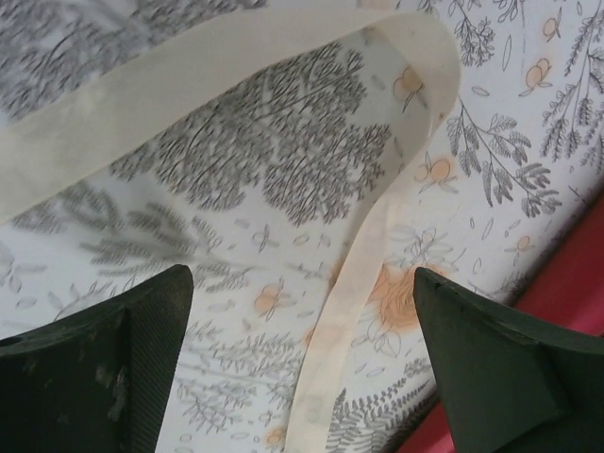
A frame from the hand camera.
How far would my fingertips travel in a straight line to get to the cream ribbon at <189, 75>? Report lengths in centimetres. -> about 8.4 centimeters
